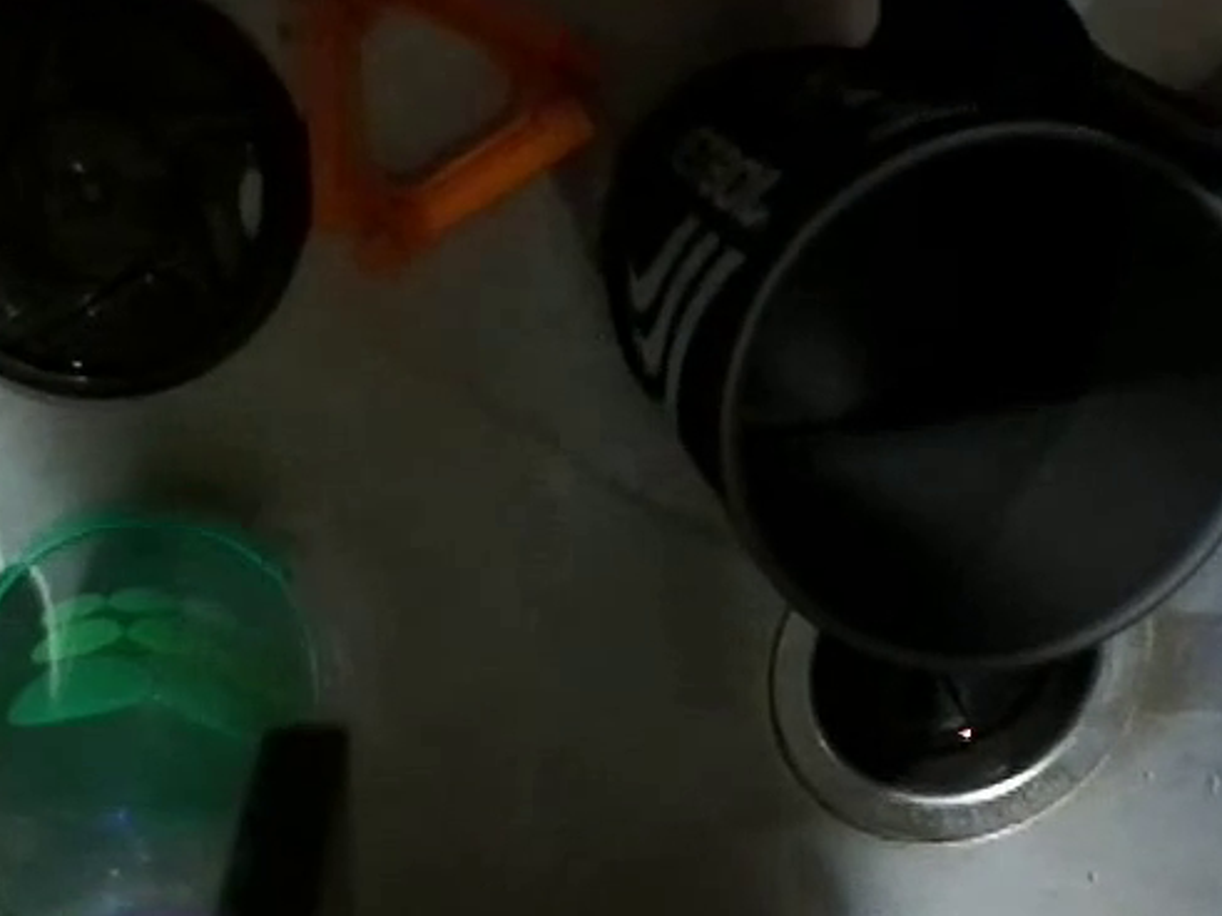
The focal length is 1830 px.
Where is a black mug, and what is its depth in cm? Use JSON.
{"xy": [929, 267], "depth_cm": 39.3}
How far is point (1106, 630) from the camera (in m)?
0.353
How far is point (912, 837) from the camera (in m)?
0.572
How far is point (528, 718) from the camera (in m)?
0.541
